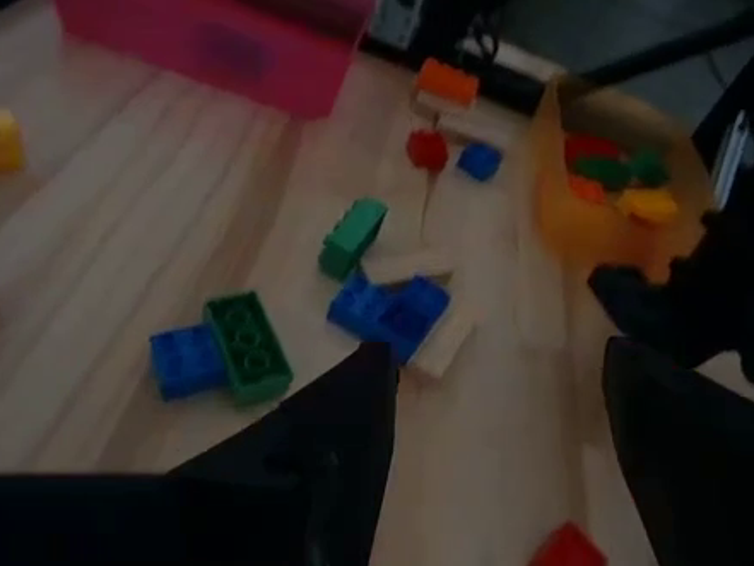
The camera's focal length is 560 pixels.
1. From the camera's view, can you rule out the green brick at 260,375 being to the right of the small red block at 428,153?
A. yes
B. no
A.
2. If a divider were set up midway between the small red block at 428,153 and the green brick at 260,375, which compartment would the green brick at 260,375 end up in, from the camera's view: right or left?
A. left
B. right
A.
